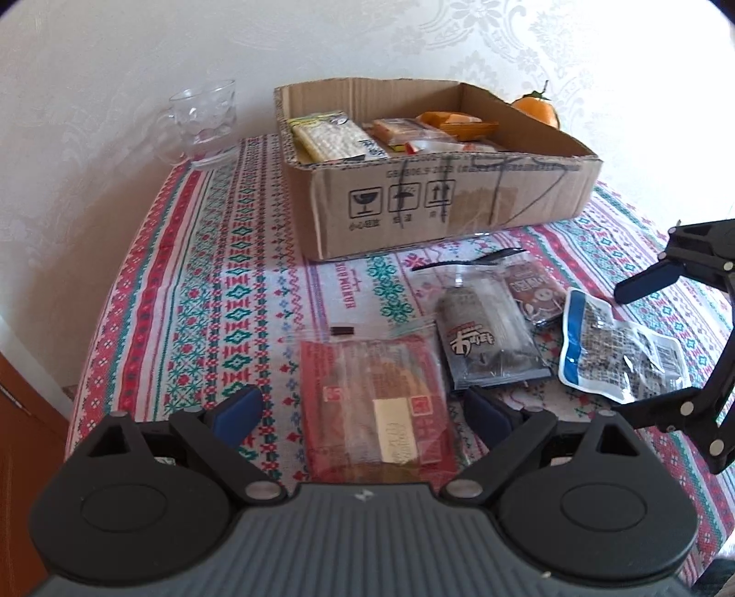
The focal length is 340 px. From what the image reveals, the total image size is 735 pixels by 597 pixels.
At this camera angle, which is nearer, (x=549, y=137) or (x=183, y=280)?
(x=183, y=280)

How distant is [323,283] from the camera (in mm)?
213

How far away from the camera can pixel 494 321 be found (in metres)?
0.17

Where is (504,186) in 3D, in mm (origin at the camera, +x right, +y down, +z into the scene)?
(96, -83, 211)

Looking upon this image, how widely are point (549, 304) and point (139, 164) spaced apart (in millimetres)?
510

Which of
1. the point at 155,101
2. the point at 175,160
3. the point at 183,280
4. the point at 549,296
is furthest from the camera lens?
the point at 175,160

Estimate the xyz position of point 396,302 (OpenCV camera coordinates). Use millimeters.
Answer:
(19, -3, 203)

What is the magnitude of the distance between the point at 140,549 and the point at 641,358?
9.49 inches

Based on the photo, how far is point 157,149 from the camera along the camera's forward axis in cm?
37.2

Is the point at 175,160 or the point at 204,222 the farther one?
the point at 175,160

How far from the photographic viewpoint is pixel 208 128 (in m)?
0.32

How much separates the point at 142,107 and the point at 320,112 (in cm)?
24.5

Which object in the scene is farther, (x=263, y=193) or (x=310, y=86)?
(x=310, y=86)

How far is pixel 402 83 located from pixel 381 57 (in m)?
0.06

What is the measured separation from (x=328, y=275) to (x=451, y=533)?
7.27 inches

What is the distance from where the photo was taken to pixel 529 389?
159mm

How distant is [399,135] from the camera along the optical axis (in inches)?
11.98

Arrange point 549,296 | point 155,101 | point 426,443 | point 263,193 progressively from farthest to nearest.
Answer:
point 155,101 → point 263,193 → point 549,296 → point 426,443

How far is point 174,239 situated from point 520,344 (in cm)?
26.6

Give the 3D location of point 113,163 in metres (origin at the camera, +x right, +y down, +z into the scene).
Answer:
(-0.356, -0.205, 0.358)

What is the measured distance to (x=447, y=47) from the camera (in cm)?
36.5

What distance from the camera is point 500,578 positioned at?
3.6cm

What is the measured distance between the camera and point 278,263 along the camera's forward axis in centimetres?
22.7
